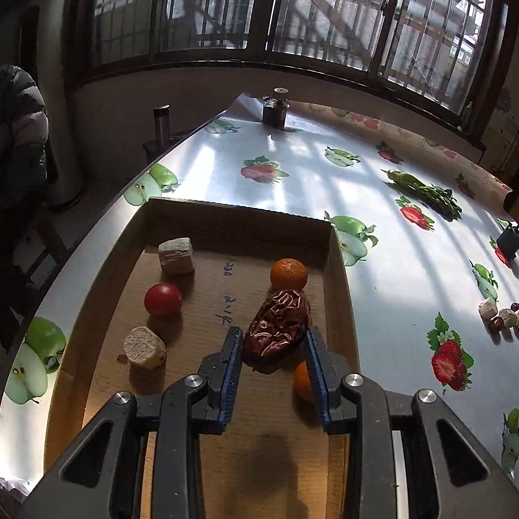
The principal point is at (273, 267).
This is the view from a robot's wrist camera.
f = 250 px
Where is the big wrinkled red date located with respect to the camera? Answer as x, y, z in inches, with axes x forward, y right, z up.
(4.6, 0.0, -1.2)

